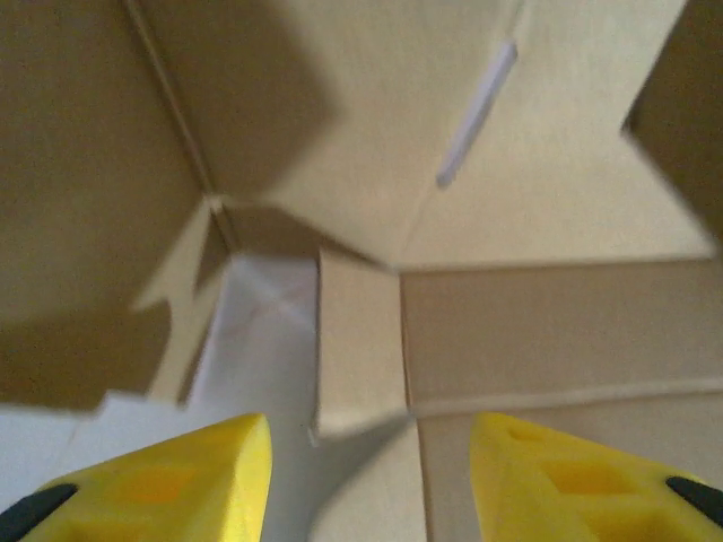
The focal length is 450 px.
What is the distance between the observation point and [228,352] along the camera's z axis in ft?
0.468

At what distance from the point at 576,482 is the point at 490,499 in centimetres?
1.6

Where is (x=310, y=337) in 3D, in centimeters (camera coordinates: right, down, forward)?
(-1.7, 2.2, 14.6)

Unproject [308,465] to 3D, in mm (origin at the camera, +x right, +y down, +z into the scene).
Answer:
(-17, 61, 139)

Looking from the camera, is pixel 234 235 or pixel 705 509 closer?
pixel 705 509

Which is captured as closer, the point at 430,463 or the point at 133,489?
the point at 133,489

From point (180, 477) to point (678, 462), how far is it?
163mm

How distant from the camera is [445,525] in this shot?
14.0cm

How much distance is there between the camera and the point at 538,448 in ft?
0.240

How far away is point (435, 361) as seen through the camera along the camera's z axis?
14.9 cm

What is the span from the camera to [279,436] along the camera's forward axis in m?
0.140

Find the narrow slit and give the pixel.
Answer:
(475,113)

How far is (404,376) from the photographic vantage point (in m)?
0.147

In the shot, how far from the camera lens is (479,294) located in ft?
0.510

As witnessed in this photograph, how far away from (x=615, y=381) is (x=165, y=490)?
145 mm

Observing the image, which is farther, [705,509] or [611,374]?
[611,374]

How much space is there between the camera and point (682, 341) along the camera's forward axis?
0.159 meters

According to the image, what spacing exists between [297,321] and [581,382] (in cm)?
9.9
